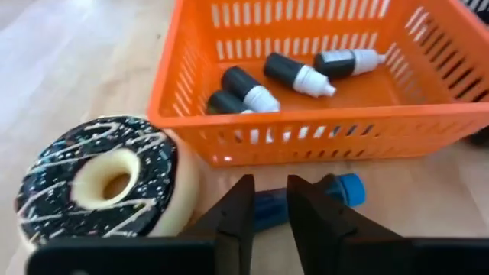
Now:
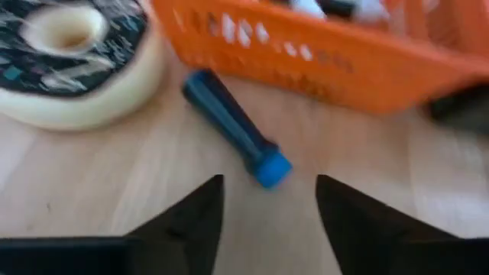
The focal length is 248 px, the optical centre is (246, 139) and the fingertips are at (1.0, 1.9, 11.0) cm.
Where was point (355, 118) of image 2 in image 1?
[395, 166]
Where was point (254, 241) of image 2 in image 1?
out of view
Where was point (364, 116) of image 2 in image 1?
[402, 161]
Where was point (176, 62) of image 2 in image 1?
[208, 171]
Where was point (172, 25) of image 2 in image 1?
[200, 145]
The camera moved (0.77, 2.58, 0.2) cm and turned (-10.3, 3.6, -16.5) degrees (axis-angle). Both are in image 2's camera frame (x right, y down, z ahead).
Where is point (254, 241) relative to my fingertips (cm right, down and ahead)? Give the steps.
In image 1: out of view, so can't triangulate
Estimated depth ≈ 11.1 cm
Right of the camera = (x − centre x) × depth ÷ focal length = (254 − 246) × 11.1 ÷ 248 = 0.4 cm
Down from the camera = (y − centre y) × depth ÷ focal length = (241 − 139) × 11.1 ÷ 248 = 4.6 cm
Offset = (right, down, depth) − fingertips = (0.4, 4.6, 11.1) − (1.0, 1.9, 11.0) = (-0.6, 2.7, 0.1) cm
Between the fingers? no
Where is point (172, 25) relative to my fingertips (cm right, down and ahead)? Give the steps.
In image 1: (200, 145)
Lens distortion: small
Corrected for the turn = (200, 145) rotated by (10.3, -3.6, 16.5) degrees = (190, 84)
Disparity in y = 84 − 25 = 59 px
Pixels from centre = 84 − 139 = -55 px
Depth = (focal length × move down − pixels from centre × move ahead) ÷ disparity = (248 × 2.58 − (-55) × 0.2) ÷ 59 = (639.84 − (-11)) ÷ 59 = 650.84 ÷ 59 = 11.0 cm
Right of the camera = (x − centre x) × depth ÷ focal length = (172 − 246) × 11.0 ÷ 248 = -3.3 cm
Down from the camera = (y − centre y) × depth ÷ focal length = (25 − 139) × 11.0 ÷ 248 = -5.1 cm
Offset = (right, down, depth) − fingertips = (-3.3, -5.1, 11.0) − (1.0, 1.9, 11.0) = (-4.3, -7.0, 0.0) cm
Between the fingers? no
